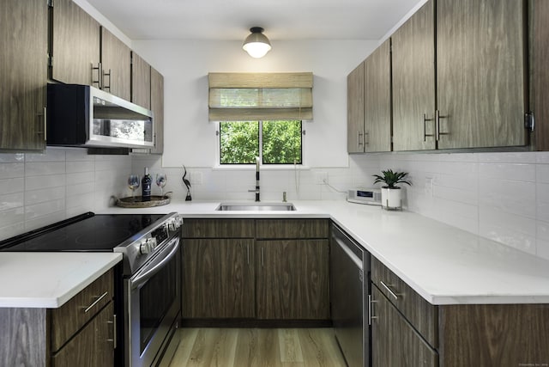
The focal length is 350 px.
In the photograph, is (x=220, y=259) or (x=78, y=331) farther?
(x=220, y=259)

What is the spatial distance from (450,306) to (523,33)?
868 millimetres

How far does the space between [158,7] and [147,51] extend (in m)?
0.77

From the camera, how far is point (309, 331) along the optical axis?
2.64m

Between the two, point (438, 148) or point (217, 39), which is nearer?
point (438, 148)

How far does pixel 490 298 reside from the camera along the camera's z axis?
1.03 metres

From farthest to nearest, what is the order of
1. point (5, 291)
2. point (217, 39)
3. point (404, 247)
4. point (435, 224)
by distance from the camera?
point (217, 39), point (435, 224), point (404, 247), point (5, 291)

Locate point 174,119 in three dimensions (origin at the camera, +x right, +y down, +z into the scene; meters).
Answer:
(-0.92, -0.59, 3.23)

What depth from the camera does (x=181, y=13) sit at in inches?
104

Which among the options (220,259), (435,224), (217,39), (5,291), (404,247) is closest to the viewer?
(5,291)

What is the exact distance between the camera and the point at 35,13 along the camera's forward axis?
1439 mm

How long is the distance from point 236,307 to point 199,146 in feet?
4.84

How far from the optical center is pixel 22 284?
116cm

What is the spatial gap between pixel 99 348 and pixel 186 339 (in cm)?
120

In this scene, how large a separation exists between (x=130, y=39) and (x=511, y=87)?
3.09 metres

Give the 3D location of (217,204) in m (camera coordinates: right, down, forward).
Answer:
(-0.50, 0.18, 3.04)

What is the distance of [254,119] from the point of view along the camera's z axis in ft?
10.5

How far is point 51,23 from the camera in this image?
1590 mm

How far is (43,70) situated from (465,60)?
174cm

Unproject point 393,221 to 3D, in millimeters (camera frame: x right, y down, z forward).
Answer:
(750, 238, 2201)

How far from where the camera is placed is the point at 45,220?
203cm

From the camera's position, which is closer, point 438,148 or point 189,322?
point 438,148

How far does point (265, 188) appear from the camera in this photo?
128 inches
